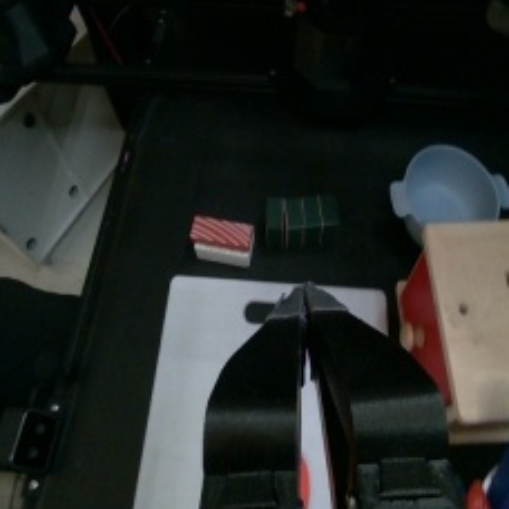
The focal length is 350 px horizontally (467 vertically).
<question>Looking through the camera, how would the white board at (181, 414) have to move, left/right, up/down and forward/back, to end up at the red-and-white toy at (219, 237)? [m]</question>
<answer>0.032 m right, 0.147 m up, 0.055 m forward</answer>
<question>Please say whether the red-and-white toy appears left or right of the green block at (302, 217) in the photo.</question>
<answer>left</answer>
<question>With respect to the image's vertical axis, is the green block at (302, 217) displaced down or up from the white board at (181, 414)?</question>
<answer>up</answer>
